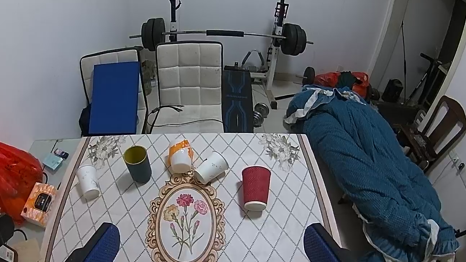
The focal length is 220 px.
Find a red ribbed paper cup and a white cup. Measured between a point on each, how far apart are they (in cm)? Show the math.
Red ribbed paper cup: pixel (256, 177), depth ≈ 60.0 cm
White cup: pixel (216, 164), depth ≈ 64.4 cm
Difference in the image plane ≈ 11.4 cm
Depth difference = 64.4 - 60.0 = 4.4 cm
Total distance = √(difference in the image plane² + depth difference²) = √(11.4² + 4.4²) = 12.2 cm
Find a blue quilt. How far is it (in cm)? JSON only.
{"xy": [390, 190], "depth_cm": 98.0}
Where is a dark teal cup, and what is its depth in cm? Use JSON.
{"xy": [136, 157], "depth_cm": 63.5}
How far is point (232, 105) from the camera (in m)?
1.847
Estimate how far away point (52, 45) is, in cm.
80.3
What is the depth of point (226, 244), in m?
0.552
